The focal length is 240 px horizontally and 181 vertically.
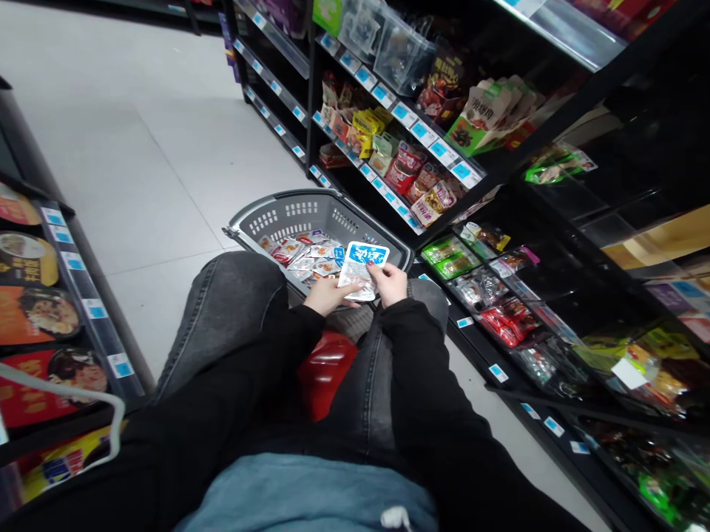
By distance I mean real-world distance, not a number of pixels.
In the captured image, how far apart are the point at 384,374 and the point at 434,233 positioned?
55.9 centimetres

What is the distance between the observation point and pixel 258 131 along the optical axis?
1.330 meters

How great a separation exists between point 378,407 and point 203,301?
31.1 cm

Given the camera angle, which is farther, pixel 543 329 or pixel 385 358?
pixel 543 329

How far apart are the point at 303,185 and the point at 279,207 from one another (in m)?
0.585

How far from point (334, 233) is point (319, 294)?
652mm

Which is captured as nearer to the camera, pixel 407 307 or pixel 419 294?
pixel 407 307

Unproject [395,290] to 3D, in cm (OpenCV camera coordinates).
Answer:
(6.7, 5.2, 36.9)

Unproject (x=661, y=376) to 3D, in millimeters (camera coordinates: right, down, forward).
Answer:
(745, 358, 471)

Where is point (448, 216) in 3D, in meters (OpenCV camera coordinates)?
(0.264, -0.185, 0.633)

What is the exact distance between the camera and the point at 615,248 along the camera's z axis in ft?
1.336

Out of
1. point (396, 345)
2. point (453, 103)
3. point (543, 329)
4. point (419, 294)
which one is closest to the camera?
point (396, 345)

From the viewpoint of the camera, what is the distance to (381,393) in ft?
1.115

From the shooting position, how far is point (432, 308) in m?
0.400

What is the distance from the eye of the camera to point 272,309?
0.392 meters

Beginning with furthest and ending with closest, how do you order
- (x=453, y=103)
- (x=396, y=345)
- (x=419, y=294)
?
(x=453, y=103), (x=419, y=294), (x=396, y=345)

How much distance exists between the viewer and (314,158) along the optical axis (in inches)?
44.15

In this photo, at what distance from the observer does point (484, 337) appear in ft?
3.003

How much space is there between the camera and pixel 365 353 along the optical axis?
403 millimetres

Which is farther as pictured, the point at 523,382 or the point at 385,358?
the point at 523,382

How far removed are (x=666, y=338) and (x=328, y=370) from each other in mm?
838

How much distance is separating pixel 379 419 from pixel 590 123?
2.748 feet

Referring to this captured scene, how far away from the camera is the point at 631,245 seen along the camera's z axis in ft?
1.268
